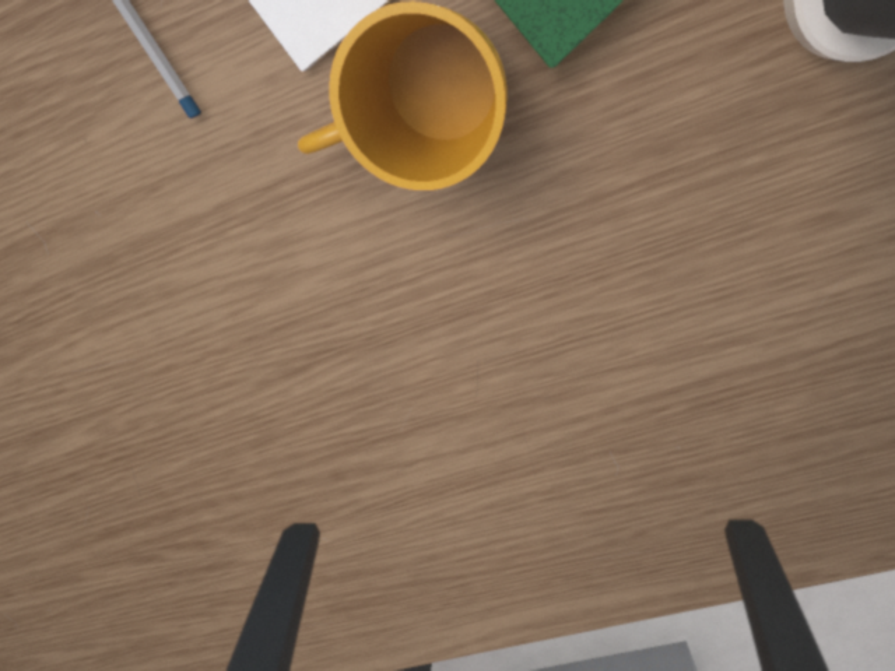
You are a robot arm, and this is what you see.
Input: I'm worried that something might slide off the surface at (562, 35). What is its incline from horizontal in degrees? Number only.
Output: 0
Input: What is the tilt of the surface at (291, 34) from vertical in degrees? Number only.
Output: 90
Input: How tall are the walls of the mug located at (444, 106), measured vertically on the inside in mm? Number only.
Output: 98
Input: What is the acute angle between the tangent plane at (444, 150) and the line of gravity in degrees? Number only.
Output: 5
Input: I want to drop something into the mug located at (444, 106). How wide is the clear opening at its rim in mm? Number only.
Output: 83
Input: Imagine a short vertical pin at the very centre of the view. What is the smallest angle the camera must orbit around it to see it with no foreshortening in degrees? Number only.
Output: 61
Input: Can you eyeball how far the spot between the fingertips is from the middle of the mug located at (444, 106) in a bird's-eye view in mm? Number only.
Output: 80
